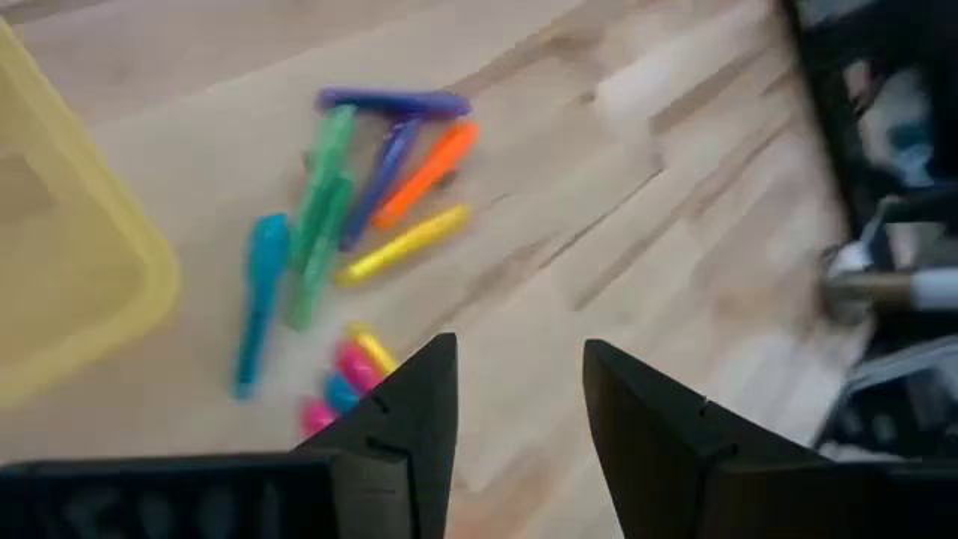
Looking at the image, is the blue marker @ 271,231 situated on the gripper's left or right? left
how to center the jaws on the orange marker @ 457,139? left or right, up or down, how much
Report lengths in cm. left by 2.6, up by 3.2
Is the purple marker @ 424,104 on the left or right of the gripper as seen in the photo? left
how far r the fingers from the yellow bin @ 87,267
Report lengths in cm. 19.4
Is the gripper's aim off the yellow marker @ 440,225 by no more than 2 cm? no
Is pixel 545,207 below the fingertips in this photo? no
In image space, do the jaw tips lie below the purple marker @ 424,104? yes
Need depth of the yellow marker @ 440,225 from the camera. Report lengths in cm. 27.9
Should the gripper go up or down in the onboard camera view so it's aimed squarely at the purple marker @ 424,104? up
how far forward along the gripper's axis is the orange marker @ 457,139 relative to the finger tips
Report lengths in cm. 20.0
